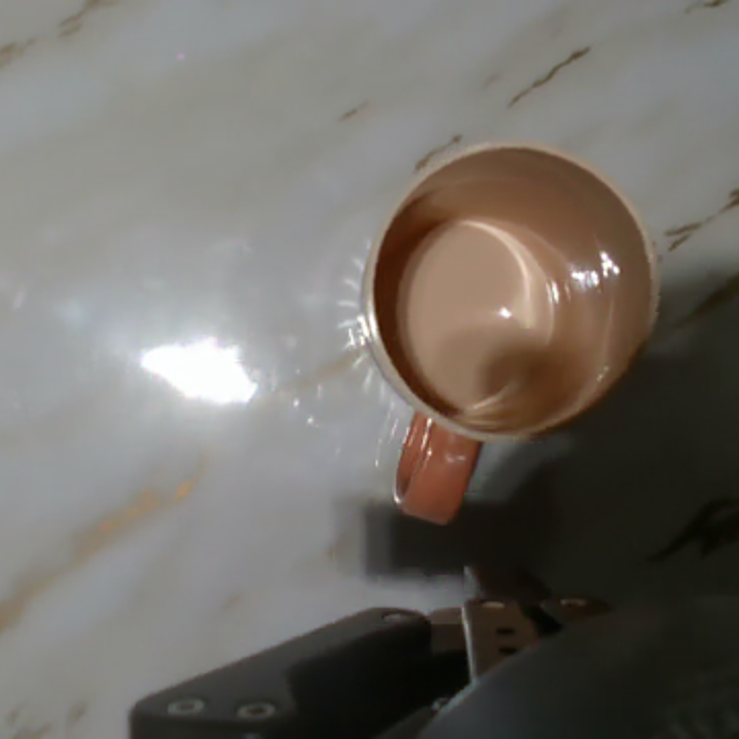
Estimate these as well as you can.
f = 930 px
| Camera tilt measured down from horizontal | 87° |
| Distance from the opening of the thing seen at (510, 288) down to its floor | 10 cm |
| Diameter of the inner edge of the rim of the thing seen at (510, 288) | 8 cm |
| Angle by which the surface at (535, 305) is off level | 3° |
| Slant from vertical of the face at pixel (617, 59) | 90° |
